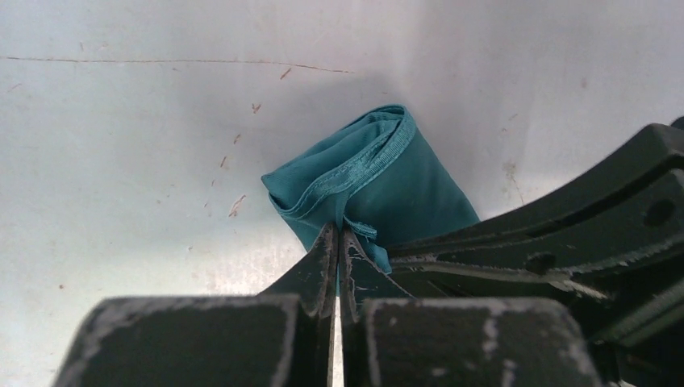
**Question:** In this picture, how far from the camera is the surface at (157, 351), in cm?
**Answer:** ~3.1 cm

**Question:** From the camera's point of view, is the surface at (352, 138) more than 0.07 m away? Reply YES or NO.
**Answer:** YES

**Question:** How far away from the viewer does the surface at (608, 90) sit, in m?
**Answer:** ~0.214 m

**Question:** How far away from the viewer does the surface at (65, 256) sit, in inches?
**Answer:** ~5.3 in

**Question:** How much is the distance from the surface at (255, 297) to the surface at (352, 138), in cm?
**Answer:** ~12.4 cm

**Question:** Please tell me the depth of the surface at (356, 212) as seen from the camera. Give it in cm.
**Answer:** ~15.0 cm

